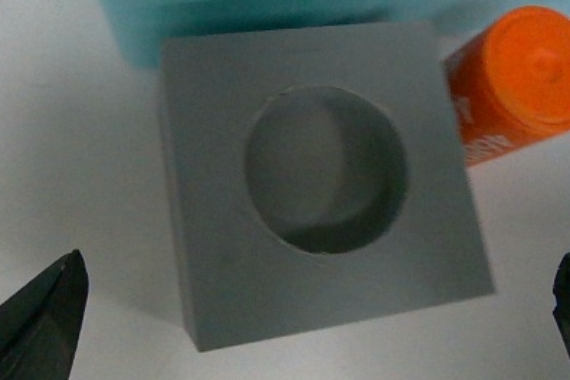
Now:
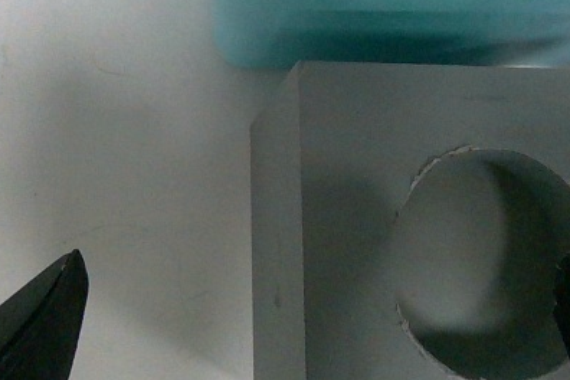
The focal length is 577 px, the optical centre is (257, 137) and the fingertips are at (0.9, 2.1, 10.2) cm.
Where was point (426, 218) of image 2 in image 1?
[277, 146]
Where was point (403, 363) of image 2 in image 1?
[261, 246]
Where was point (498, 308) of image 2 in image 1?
[344, 207]
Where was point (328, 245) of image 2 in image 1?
[195, 171]
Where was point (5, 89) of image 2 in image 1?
out of view
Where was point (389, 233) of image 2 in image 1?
[240, 156]
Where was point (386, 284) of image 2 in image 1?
[246, 193]
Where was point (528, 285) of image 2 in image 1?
[366, 188]
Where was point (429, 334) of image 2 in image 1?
[287, 229]
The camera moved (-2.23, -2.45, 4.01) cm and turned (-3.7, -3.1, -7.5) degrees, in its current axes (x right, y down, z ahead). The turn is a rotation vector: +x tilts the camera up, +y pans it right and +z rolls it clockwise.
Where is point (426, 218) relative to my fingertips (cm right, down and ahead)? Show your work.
Same point in image 1: (277, 146)
Lens distortion: small
With the camera's turn undone = (277, 146) rotated by (3.7, 3.1, 7.5) degrees = (309, 113)
Parallax in x = 309 - 426 = -117 px
Pixels from centre = 309 - 257 = 52 px
Depth = (focal length * move right - pixels from centre * move ahead) / parallax = (577 * (-2.23) - 52 * 4.01) / (-117) = (-1286.71 - 208.52) / (-117) = -1495.23 / (-117) = 12.8 cm
Right of the camera = (x - centre x) * depth / focal length = (426 - 257) * 12.8 / 577 = 3.7 cm
Down from the camera = (y - centre y) * depth / focal length = (218 - 137) * 12.8 / 577 = 1.8 cm
Offset = (right, down, depth) - fingertips = (3.7, 1.8, 12.8) - (0.9, 2.1, 10.2) = (2.8, -0.3, 2.6) cm
Is that point where the fingertips would close? no
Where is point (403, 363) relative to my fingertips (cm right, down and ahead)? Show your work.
Same point in image 1: (261, 246)
Lens distortion: small
With the camera's turn undone = (261, 246) rotated by (3.7, 3.1, 7.5) degrees = (280, 210)
Parallax in y = 210 - 363 = -153 px
Pixels from centre = 210 - 137 = 73 px
Depth = (focal length * move down - pixels from centre * move ahead) / parallax = (577 * (-2.45) - 73 * 4.01) / (-153) = (-1413.65 - 292.73) / (-153) = -1706.38 / (-153) = 11.2 cm
Right of the camera = (x - centre x) * depth / focal length = (403 - 257) * 11.2 / 577 = 2.8 cm
Down from the camera = (y - centre y) * depth / focal length = (363 - 137) * 11.2 / 577 = 4.4 cm
Offset = (right, down, depth) - fingertips = (2.8, 4.4, 11.2) - (0.9, 2.1, 10.2) = (1.9, 2.3, 1.0) cm
Is that point where the fingertips would close? no
